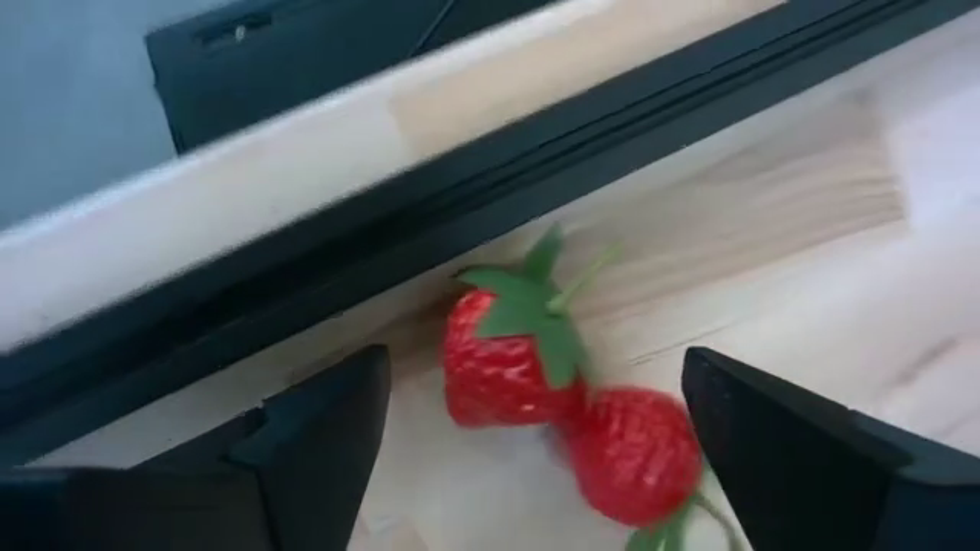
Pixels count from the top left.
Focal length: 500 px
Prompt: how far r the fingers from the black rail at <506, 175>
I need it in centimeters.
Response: 4.2 centimeters

